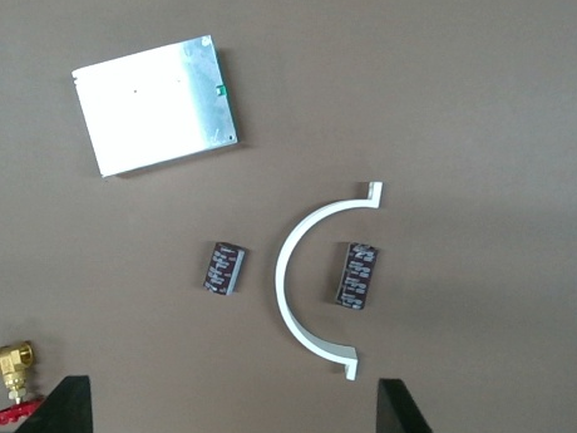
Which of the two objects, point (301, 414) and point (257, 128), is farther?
point (301, 414)

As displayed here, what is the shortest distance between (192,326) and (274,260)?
0.360 ft

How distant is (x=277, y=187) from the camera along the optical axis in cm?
48.9

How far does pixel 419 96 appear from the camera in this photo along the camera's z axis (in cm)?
48.8

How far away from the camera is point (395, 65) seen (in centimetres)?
48.3

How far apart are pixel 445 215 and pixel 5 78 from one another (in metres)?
0.459

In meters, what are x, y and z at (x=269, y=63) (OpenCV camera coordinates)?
(-0.020, -0.149, 0.476)

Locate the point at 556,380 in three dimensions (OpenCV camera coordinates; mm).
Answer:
(287, 177, 530)

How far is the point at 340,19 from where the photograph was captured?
475 millimetres

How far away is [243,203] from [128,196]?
0.116m

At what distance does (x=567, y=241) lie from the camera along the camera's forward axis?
0.514 metres

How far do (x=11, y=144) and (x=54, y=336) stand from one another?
0.201 metres

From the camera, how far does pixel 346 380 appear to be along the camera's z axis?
516 millimetres

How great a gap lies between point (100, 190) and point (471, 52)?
15.41 inches

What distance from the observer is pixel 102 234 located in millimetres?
484

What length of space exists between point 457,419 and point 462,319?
0.368 feet

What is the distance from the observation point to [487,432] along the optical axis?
532 millimetres

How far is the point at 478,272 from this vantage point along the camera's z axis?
1.678ft

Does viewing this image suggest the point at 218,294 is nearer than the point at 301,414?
Yes

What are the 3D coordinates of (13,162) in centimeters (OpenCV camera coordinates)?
(-27.5, -5.4, 47.0)
